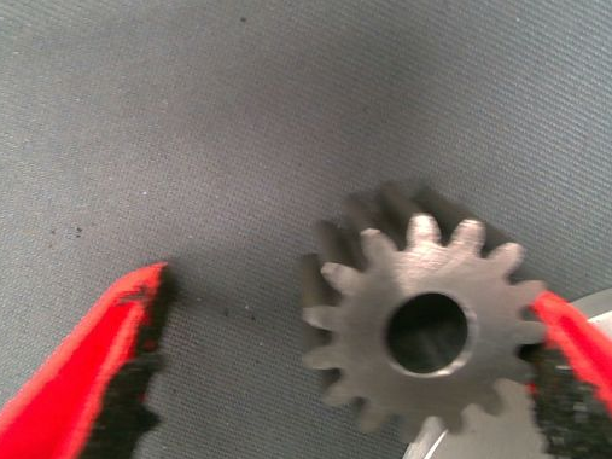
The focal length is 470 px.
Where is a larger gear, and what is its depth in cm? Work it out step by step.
Location: (450, 273)
Endpoints: (318, 327), (543, 327)
Apparent size = 543 − 318 = 225 px
True size ≈ 3.7 cm
Depth = focal length × true size / apparent size = 470 × 3.7 / 225 = 7.7 cm
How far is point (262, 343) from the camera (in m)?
0.108
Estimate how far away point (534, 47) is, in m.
0.098
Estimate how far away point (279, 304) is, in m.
0.106
